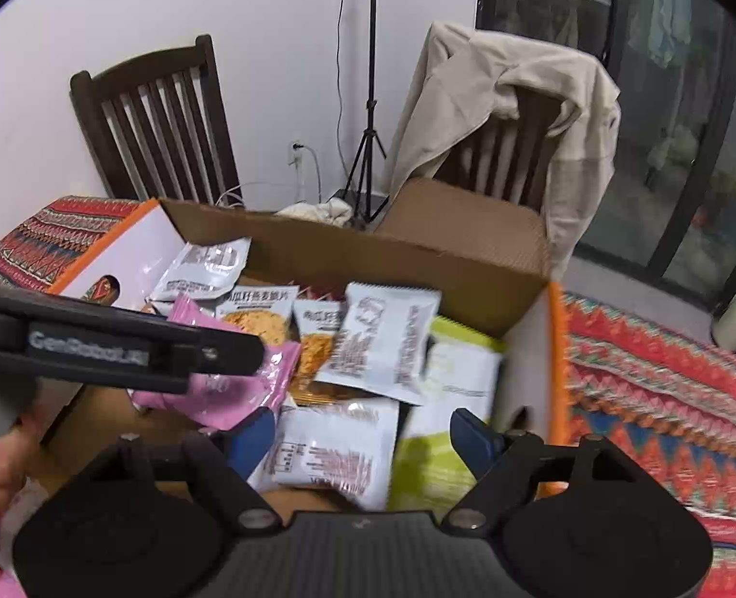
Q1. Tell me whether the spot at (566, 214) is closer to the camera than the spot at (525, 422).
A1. No

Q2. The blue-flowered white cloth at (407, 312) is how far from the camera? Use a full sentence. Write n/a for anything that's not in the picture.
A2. n/a

